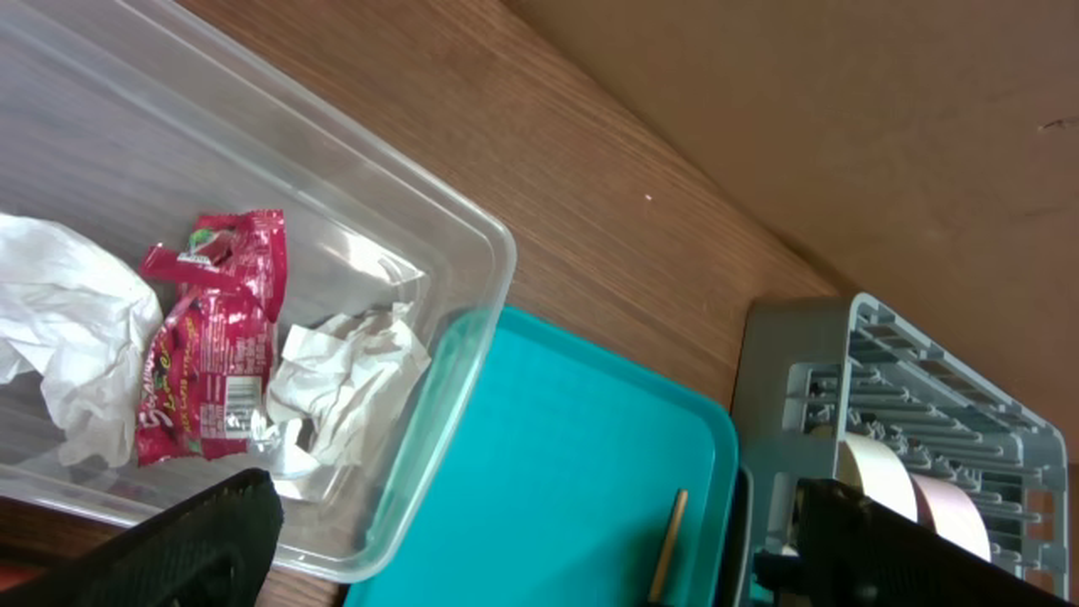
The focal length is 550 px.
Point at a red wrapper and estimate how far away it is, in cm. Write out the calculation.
Position in the image: (211, 359)
Endpoints: (209, 459), (214, 216)
Size in the image = sqrt((214 - 209)^2 + (459 - 216)^2) = 243 px
True size: about 12.5 cm
Distance = focal length * true size / size in the image = 550 * 12.5 / 243 = 28.3 cm
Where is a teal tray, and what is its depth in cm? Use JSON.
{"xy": [590, 437], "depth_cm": 42.9}
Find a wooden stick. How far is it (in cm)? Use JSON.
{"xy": [683, 494], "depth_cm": 46.9}
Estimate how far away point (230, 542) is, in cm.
8.1
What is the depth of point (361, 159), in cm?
27.3
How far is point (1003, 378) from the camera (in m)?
0.684
